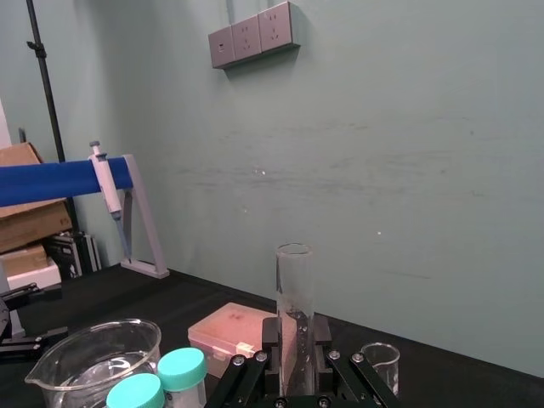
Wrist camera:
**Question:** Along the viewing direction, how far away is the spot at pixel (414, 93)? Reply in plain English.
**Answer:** It's 643 mm away.

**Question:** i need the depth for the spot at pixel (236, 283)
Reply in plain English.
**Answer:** It's roughly 1091 mm from the lens.

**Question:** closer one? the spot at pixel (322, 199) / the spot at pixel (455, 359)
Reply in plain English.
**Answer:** The spot at pixel (455, 359) is in front.

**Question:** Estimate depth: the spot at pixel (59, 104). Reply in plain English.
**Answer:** It's about 1637 mm away.

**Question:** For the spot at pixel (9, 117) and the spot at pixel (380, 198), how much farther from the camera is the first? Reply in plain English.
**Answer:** by 1429 mm

